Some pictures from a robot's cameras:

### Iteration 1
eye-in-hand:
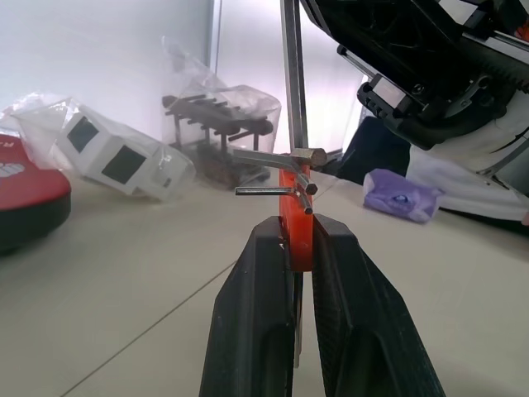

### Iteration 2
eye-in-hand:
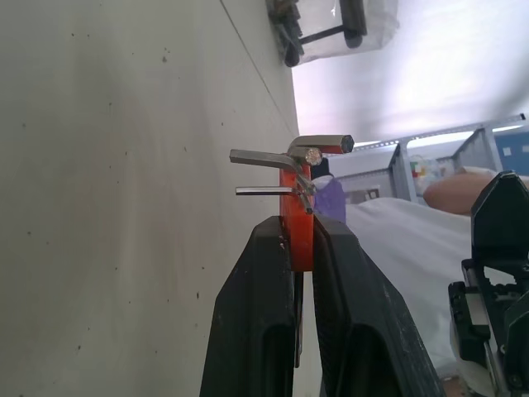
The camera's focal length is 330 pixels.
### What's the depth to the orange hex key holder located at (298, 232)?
3.3 inches

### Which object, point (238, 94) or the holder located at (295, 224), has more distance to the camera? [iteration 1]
point (238, 94)

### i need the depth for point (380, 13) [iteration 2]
18.4 inches

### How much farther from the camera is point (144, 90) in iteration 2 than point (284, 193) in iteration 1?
0.9 inches

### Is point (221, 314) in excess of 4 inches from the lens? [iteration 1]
nope

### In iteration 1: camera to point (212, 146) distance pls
22.1 inches

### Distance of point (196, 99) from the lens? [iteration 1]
23.0 inches

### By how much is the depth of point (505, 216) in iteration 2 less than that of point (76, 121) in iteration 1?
9.5 inches

